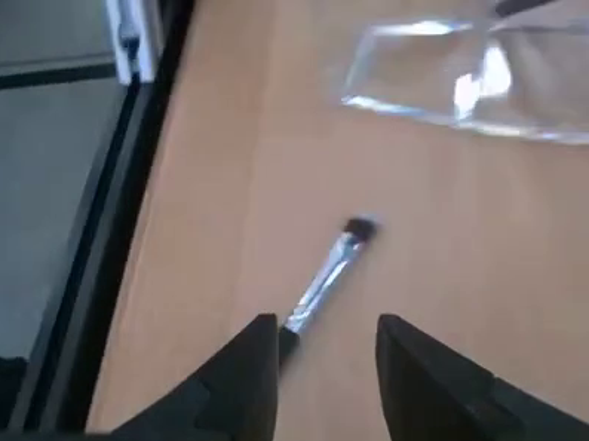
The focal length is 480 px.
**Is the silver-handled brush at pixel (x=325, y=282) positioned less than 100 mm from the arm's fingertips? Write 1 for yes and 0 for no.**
1

